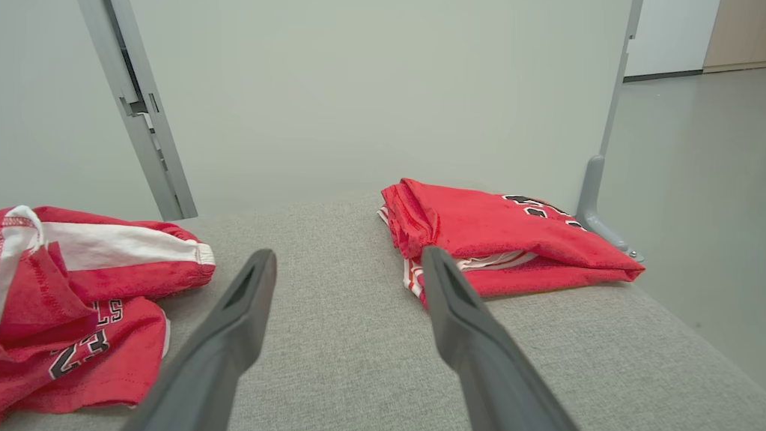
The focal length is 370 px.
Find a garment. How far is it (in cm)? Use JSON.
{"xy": [34, 324], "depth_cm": 22.9}
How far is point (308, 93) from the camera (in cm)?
73.1
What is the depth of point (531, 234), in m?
0.316
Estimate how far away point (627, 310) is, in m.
0.286
